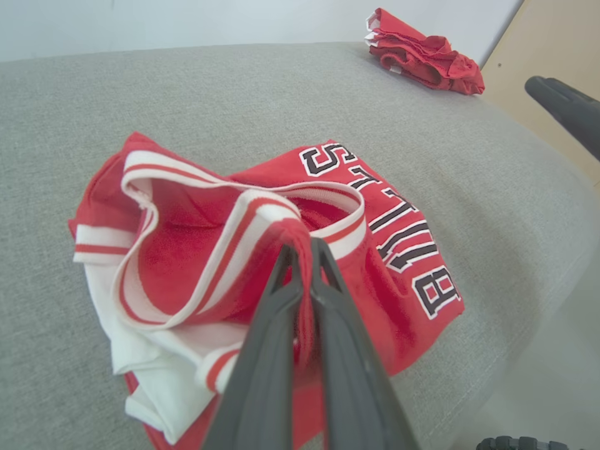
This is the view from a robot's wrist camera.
- Distance between pixel (399,220) and pixel (584,35) please
Answer in mm. Tell me briefly.
- approx 1210 mm
- So how far away from us is pixel (295,145) in this picture in mm? Tell me briefly.
- Estimated at 273 mm.
- Depth of pixel (134,315) from the viewer in mm? Tell me briefly.
- Approximately 121 mm.
- What's the z-distance of pixel (186,114) from the camera in mm? Tell me briefly.
- 266 mm.
